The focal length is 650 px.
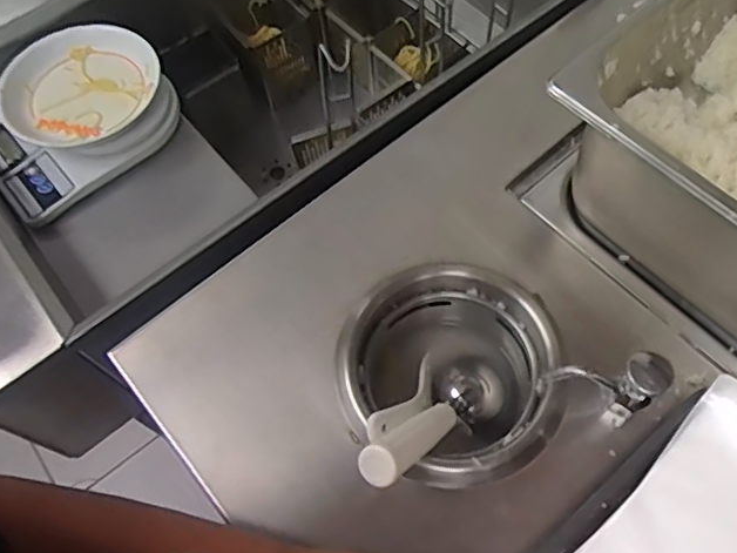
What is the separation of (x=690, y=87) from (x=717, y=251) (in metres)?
0.241

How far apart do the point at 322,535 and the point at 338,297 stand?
178 millimetres

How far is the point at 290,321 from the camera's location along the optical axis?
1.679ft

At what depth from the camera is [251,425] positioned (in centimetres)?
49.7

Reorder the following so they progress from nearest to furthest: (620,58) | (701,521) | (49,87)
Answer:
(701,521), (620,58), (49,87)

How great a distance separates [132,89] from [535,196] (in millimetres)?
466

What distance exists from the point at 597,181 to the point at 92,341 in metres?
0.457

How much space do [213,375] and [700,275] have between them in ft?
1.229

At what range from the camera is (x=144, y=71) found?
0.718m

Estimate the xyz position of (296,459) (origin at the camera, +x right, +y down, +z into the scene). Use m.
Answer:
(-0.053, 0.134, 0.484)

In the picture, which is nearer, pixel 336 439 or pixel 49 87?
pixel 336 439

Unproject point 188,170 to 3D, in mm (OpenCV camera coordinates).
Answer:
(-211, -124, 772)

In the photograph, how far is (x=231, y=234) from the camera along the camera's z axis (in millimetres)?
618

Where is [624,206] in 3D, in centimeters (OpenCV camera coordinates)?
(20.4, -5.6, 51.1)

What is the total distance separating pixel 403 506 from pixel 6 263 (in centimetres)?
42.2

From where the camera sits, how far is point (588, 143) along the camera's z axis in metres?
0.498

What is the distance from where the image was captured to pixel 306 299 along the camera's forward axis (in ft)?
1.719

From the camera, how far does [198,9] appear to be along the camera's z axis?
0.895 metres

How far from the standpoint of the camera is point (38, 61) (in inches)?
30.24

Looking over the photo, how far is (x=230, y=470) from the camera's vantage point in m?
0.490

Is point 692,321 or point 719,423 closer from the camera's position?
point 719,423

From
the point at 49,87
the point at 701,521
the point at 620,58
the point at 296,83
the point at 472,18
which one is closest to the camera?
the point at 701,521
